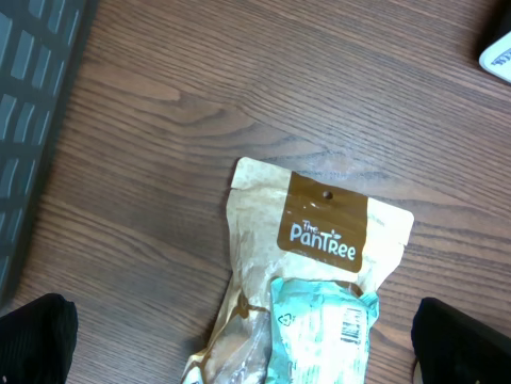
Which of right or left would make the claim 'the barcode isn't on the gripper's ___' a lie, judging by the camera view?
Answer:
right
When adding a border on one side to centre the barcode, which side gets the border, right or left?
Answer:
right
